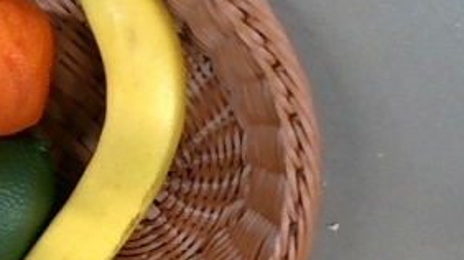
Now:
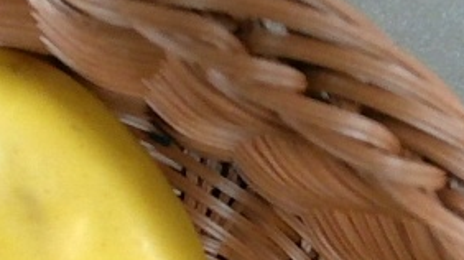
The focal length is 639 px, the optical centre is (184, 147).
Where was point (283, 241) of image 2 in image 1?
[219, 102]
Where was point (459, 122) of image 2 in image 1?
[285, 46]
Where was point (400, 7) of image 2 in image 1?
[302, 18]
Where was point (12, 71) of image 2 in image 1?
out of view
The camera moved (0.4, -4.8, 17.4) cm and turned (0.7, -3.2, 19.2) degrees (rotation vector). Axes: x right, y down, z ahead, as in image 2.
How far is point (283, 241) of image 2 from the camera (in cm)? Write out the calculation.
Same point in image 1: (219, 102)
Lens distortion: small
Without the rotation = (219, 102) rotated by (-0.7, 3.2, -19.2) degrees = (239, 95)
Parallax in y = 95 - 241 = -146 px
Pixels from centre = 95 - 147 = -52 px
Depth = (focal length * move down - pixels from centre * move ahead) / parallax = (639 * (-4.8) - (-52) * 17.4) / (-146) = (-3067.2 - (-904.8)) / (-146) = -2162.4 / (-146) = 14.8 cm
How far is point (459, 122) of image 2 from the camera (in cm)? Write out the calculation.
Same point in image 1: (285, 46)
Lens distortion: small
Without the rotation = (285, 46) rotated by (-0.7, 3.2, -19.2) degrees = (283, 19)
Parallax in x = 283 - 459 = -176 px
Pixels from centre = 283 - 184 = 99 px
Depth = (focal length * move right - pixels from centre * move ahead) / parallax = (639 * 0.4 - 99 * 17.4) / (-176) = (255.6 - 1722.6) / (-176) = -1467 / (-176) = 8.3 cm
